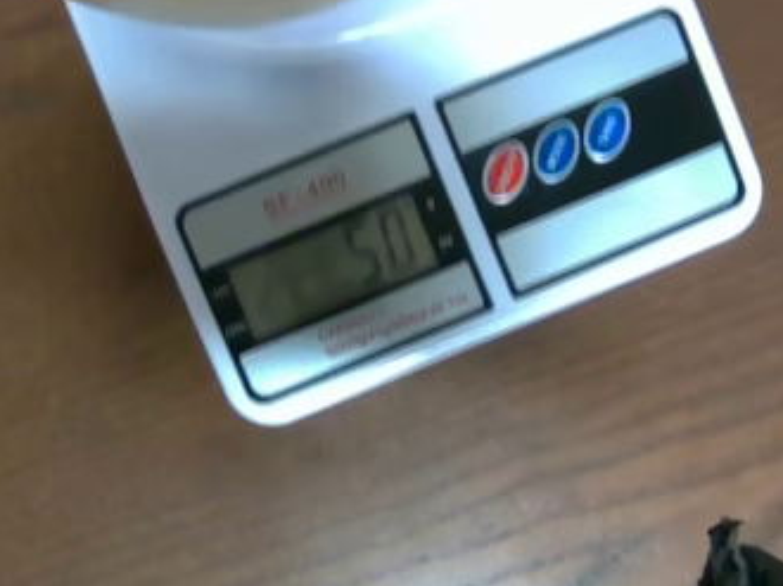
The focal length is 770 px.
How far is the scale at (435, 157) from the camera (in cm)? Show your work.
Physical size ≈ 15.0 cm
Edge pixels: (153, 224), (697, 12)
Size in the image = √((697 - 153)² + (224 - 12)²) = 584 px
Depth = focal length · physical size / size in the image = 770 · 15.0 / 584 = 19.8 cm
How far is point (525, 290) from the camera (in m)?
0.200
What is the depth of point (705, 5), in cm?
21.9
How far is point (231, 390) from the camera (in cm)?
19.9
